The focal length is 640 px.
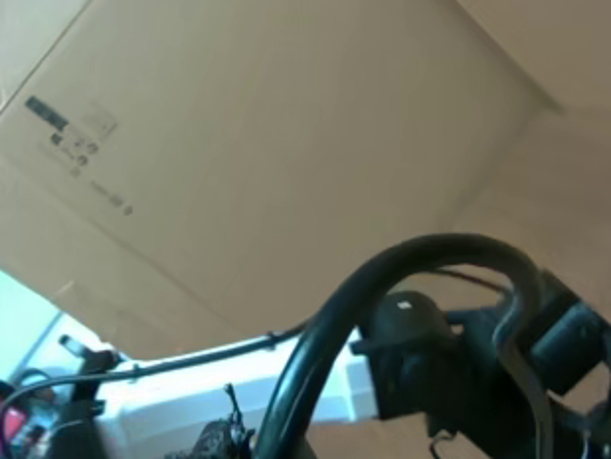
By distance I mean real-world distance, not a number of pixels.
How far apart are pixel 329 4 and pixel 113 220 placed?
490mm

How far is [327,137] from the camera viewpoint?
3.494ft

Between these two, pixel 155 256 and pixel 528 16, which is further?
pixel 155 256

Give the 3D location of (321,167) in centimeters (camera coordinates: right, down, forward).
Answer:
(2.5, -10.4, 107.0)

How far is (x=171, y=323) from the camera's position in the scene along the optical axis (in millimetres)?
1043

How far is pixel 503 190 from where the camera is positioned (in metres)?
1.042

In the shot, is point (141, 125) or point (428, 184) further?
point (428, 184)

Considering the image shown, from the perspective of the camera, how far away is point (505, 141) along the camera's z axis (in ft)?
3.710

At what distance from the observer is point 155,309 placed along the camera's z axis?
3.398 ft

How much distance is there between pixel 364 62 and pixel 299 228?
0.965ft

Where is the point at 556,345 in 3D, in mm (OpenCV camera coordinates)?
(160, 74, 419)

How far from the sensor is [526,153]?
106.0cm

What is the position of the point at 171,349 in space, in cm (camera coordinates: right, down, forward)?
(-22.2, 19.6, 104.6)

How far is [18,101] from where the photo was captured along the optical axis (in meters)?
0.952

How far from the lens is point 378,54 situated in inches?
41.81

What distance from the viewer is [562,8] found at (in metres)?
0.795

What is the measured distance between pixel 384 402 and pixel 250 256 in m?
0.669

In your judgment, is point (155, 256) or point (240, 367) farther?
point (155, 256)

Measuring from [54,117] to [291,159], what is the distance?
14.95 inches

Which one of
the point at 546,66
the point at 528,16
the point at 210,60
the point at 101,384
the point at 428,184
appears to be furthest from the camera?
the point at 428,184

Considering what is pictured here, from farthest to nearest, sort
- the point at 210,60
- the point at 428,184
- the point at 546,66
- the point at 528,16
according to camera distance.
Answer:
the point at 428,184, the point at 210,60, the point at 546,66, the point at 528,16

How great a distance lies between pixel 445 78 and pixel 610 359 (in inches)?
29.46

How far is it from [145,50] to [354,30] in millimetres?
339
